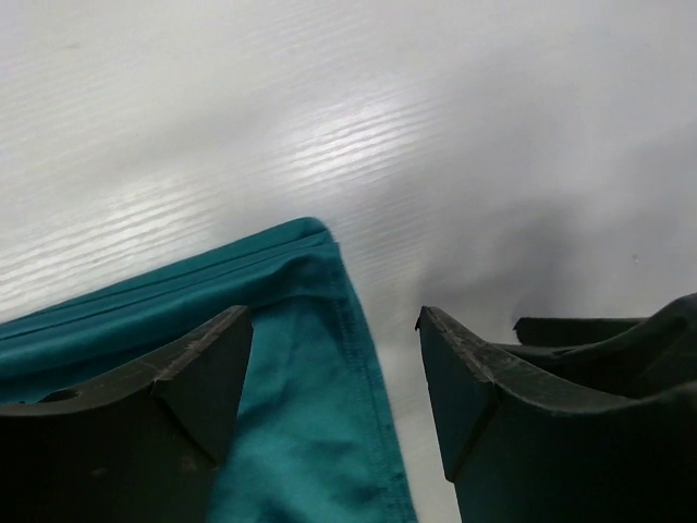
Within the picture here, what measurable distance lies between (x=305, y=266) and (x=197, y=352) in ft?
0.377

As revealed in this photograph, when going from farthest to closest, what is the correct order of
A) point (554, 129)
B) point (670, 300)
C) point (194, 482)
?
point (670, 300) → point (554, 129) → point (194, 482)

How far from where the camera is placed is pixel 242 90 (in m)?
0.209

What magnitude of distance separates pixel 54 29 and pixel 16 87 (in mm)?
31

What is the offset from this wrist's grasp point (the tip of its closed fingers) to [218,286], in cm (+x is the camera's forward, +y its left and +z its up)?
(5.9, 5.9, 0.7)

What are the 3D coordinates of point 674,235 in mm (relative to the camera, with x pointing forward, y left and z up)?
(277, -212, 21)

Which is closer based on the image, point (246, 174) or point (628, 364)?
point (628, 364)

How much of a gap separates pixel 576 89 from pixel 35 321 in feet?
1.035

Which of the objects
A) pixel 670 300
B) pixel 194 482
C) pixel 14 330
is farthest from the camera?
pixel 670 300

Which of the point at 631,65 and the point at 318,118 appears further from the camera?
the point at 631,65

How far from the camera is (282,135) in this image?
0.217 meters

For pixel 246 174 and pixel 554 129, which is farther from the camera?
pixel 554 129

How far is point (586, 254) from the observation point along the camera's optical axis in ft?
0.871

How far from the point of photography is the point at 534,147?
0.808 feet

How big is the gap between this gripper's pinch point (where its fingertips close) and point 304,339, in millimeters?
87

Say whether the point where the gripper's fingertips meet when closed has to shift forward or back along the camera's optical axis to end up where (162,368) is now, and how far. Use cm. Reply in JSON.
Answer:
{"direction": "back", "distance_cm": 6.1}

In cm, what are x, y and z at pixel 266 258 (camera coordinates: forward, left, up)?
(21.1, 4.2, 0.4)

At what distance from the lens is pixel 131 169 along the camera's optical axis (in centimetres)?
20.5

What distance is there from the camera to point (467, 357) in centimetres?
9.4

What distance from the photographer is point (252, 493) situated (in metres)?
0.241

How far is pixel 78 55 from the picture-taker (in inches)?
7.59

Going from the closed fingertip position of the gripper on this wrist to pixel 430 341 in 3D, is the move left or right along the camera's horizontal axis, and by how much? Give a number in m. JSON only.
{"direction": "right", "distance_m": 0.026}

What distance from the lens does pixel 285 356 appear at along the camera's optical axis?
0.232 meters

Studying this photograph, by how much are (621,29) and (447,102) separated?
116 mm

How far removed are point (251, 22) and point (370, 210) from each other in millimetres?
110

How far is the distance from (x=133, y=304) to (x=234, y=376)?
0.120m

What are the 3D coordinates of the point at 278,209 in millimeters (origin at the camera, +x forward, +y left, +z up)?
(222, 38, 30)
